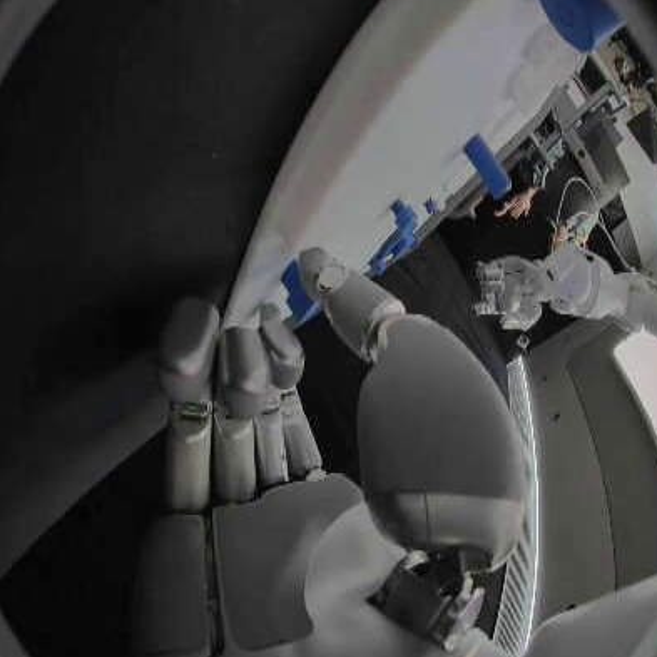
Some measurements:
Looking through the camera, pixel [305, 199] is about 7.6 centimetres away.
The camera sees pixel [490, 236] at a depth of 251.3 centimetres.
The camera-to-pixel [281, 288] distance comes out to 15.0 centimetres.
